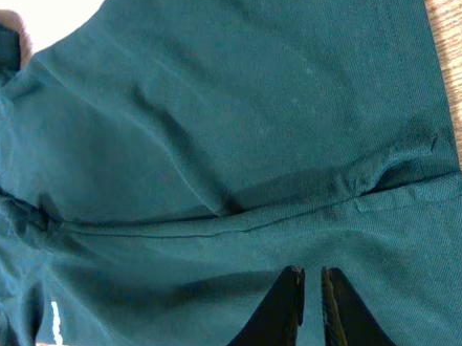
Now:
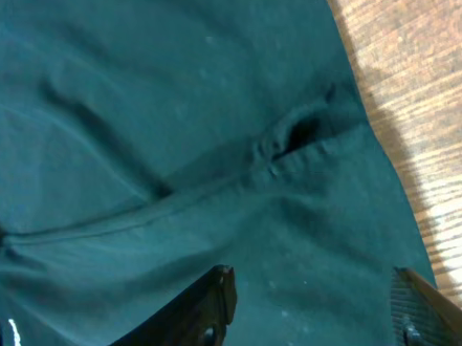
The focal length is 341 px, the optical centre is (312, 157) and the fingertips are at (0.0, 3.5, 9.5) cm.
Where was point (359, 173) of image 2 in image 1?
[446, 221]
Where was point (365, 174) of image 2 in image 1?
[451, 223]
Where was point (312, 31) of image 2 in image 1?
[416, 78]
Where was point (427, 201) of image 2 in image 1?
out of view
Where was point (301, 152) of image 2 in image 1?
[391, 193]
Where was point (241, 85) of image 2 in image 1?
[332, 117]
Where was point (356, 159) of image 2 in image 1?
[445, 207]
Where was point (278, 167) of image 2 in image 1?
[364, 204]
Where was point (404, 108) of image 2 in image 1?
out of view
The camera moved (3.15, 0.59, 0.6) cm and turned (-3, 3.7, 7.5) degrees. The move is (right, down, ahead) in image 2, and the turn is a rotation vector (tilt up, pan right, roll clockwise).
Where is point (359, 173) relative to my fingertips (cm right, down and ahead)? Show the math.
Same point in image 1: (446, 221)
Lens distortion: small
Without the rotation = (446, 221) rotated by (3, -3.7, -7.5) degrees = (426, 185)
Shift in x = 426 − 359 = 67 px
Pixels from centre = 426 − 312 = 114 px
Depth = (focal length × move right − pixels from centre × move ahead) ÷ shift = (341 × 3.15 − 114 × 0.6) ÷ 67 = (1074.15 − 68.4) ÷ 67 = 1005.75 ÷ 67 = 15.0 cm
Right of the camera = (x − centre x) × depth ÷ focal length = (359 − 312) × 15.0 ÷ 341 = 2.1 cm
Down from the camera = (y − centre y) × depth ÷ focal length = (173 − 157) × 15.0 ÷ 341 = 0.7 cm
From the fingertips = (right, down, depth) − fingertips = (2.1, 0.7, 15.0) − (0.0, 3.5, 9.5) = (2.1, -2.8, 5.5) cm
Is that point where the fingertips would close? no
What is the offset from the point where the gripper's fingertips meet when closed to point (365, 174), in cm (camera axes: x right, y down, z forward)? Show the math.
Same point in image 1: (451, 223)
Lens distortion: small
Without the rotation = (451, 223) rotated by (3, -3.7, -7.5) degrees = (431, 187)
Shift in x = 431 − 365 = 66 px
Pixels from centre = 431 − 312 = 119 px
Depth = (focal length × move right − pixels from centre × move ahead) ÷ shift = (341 × 3.15 − 119 × 0.6) ÷ 66 = (1074.15 − 71.4) ÷ 66 = 1002.75 ÷ 66 = 15.2 cm
Right of the camera = (x − centre x) × depth ÷ focal length = (365 − 312) × 15.2 ÷ 341 = 2.4 cm
Down from the camera = (y − centre y) × depth ÷ focal length = (174 − 157) × 15.2 ÷ 341 = 0.8 cm
From the fingertips = (right, down, depth) − fingertips = (2.4, 0.8, 15.2) − (0.0, 3.5, 9.5) = (2.4, -2.7, 5.7) cm
Is that point where the fingertips would close? no
